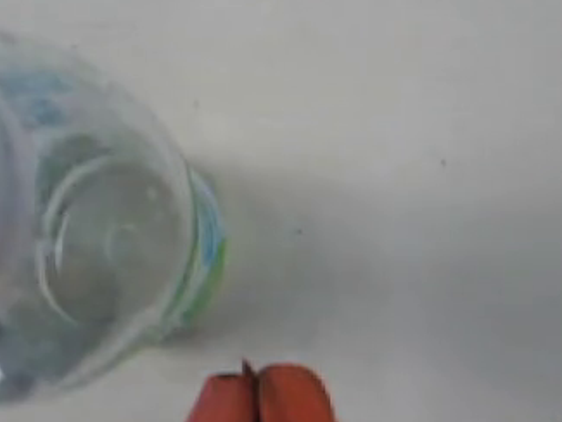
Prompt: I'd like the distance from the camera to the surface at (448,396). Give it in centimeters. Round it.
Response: 31

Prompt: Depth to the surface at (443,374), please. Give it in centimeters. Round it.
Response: 31

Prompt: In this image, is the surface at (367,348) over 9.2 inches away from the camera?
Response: yes

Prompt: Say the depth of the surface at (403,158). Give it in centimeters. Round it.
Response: 32

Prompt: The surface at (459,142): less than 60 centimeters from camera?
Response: yes

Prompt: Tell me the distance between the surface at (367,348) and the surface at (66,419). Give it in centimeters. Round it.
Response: 11

